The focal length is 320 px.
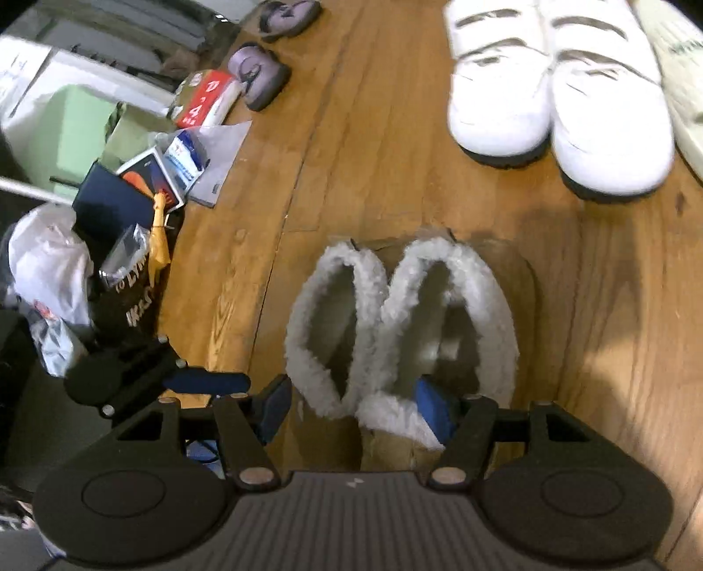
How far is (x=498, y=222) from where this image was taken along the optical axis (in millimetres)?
274

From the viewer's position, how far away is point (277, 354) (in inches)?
17.10

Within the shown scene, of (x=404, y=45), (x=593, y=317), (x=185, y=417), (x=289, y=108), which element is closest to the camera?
(x=185, y=417)

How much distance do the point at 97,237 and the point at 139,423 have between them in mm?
939

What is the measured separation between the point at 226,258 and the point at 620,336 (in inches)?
23.63

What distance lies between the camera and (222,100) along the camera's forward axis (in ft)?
2.236

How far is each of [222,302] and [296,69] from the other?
20.60 inches

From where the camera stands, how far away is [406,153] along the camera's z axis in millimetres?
352

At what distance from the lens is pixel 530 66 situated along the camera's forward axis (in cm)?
17.9

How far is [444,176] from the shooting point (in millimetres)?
316

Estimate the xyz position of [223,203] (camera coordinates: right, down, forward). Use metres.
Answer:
(-0.276, -0.214, 0.628)

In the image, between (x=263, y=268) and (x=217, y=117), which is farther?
(x=217, y=117)

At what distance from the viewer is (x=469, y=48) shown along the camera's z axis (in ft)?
0.675

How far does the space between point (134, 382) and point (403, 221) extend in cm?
29.4

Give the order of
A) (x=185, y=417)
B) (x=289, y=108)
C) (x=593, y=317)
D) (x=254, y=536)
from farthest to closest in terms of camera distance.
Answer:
(x=289, y=108), (x=593, y=317), (x=185, y=417), (x=254, y=536)

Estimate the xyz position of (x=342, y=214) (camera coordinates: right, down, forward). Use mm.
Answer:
(-15, -114, 400)

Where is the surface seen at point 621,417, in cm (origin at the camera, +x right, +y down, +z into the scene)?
(20.8, 8.8, 17.8)

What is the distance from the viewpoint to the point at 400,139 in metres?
0.360

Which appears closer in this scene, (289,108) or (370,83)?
(370,83)

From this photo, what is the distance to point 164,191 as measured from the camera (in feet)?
2.295

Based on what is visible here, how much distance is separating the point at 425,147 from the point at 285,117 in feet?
1.131

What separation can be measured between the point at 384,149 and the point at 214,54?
1.601 m

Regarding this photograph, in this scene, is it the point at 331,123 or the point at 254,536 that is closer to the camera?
the point at 254,536
